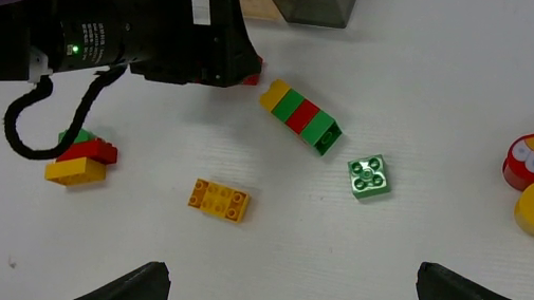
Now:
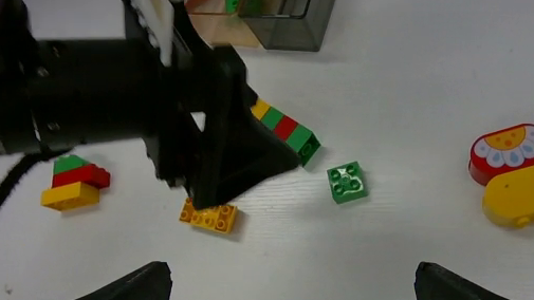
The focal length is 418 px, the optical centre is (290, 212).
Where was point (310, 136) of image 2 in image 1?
[332, 124]
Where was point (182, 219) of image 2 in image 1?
[191, 204]
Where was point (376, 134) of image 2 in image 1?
[404, 125]
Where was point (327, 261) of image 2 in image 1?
[342, 259]
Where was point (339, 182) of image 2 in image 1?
[361, 176]
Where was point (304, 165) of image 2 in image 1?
[322, 154]
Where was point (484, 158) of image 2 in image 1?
[523, 162]
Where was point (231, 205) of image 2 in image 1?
[243, 192]
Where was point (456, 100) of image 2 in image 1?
[494, 93]
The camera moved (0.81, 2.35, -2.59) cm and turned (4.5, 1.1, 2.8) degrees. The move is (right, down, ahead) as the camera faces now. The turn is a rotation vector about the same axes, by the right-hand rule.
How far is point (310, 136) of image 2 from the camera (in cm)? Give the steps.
Same point in image 1: (332, 124)
Lens distortion: small
With the camera's turn undone = (332, 124) rotated by (-4.5, -1.1, -2.8) degrees = (320, 156)
Parallax in y = 156 - 136 = 20 px
Pixels from centre = 156 - 212 = -56 px
Depth = (focal length × move down - pixels from centre × move ahead) / parallax = (418 × 2.35 - (-56) × (-2.59)) / 20 = (982.3 - 145.04) / 20 = 837.26 / 20 = 41.9 cm
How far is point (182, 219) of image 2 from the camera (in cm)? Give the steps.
Same point in image 1: (191, 204)
Lens distortion: small
With the camera's turn undone = (191, 204) rotated by (-4.5, -1.1, -2.8) degrees = (183, 242)
Parallax in y = 242 - 219 = 23 px
Pixels from centre = 242 - 212 = 30 px
Depth = (focal length × move down - pixels from centre × move ahead) / parallax = (418 × 2.35 - 30 × (-2.59)) / 23 = (982.3 - (-77.7)) / 23 = 1060 / 23 = 46.1 cm
